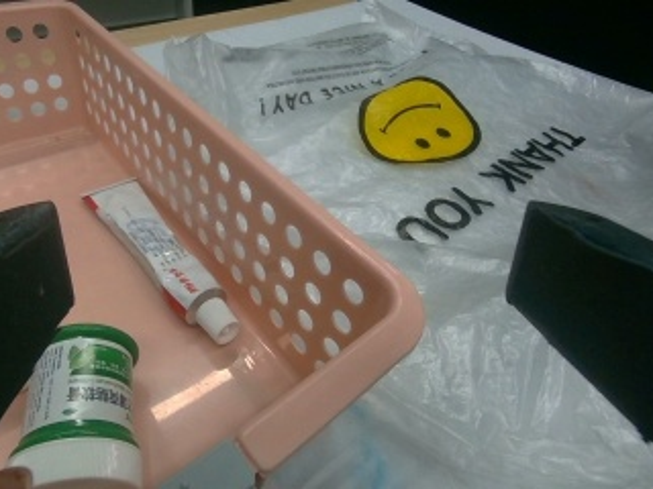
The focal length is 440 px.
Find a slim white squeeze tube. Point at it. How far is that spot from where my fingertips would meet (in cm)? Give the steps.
Where the fingertips would meet: pixel (287, 225), depth ≈ 10.8 cm
Slim white squeeze tube: pixel (121, 204), depth ≈ 24.7 cm
Forward = object depth - fingertip depth = 24.7 - 10.8 = 13.9 cm
Right of the fingertips ≈ -8.6 cm
Down from the fingertips ≈ -1.8 cm
Straight-line distance = √(forward² + right² + down²) = √(13.9² + (-8.6)² + (-1.8)²) = 16.4 cm
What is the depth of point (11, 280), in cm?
6.8
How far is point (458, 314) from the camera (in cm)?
22.5
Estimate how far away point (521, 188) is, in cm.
30.8
